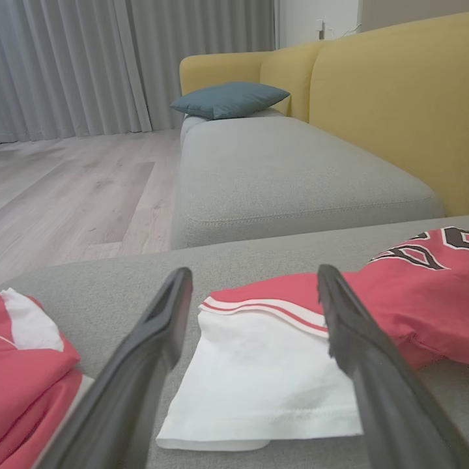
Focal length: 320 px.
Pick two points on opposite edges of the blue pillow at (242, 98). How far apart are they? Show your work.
Actual size ≈ 65.8 cm
Edge pixels: (170, 106), (289, 94)
Apparent size = √((289 - 170)² + (106 - 94)²) = 120 px
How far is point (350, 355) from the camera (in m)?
0.08
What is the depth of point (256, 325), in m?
0.24
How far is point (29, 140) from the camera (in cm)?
332.6
